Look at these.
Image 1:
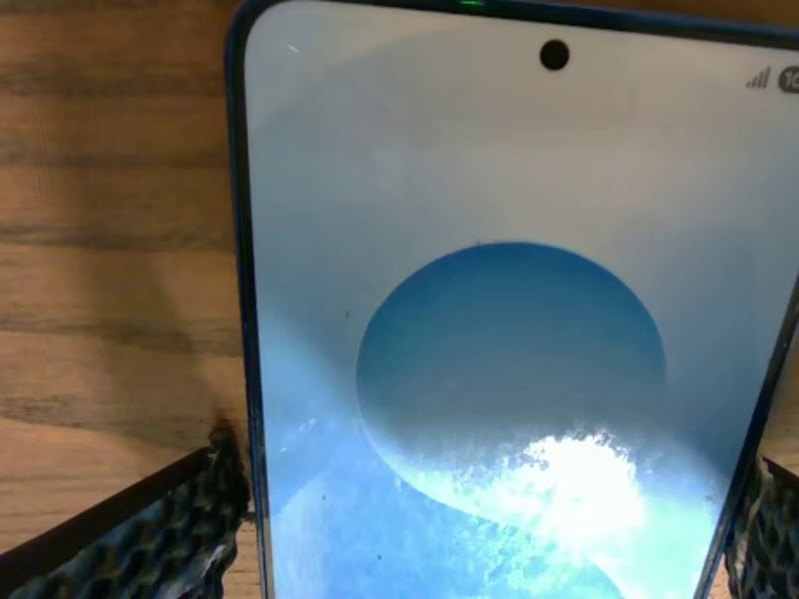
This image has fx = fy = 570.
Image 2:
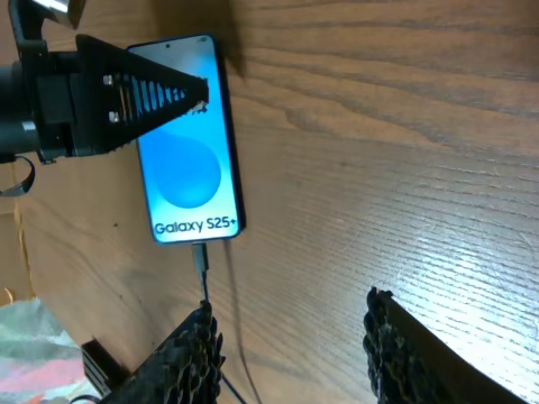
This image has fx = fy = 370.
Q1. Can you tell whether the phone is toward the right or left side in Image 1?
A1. right

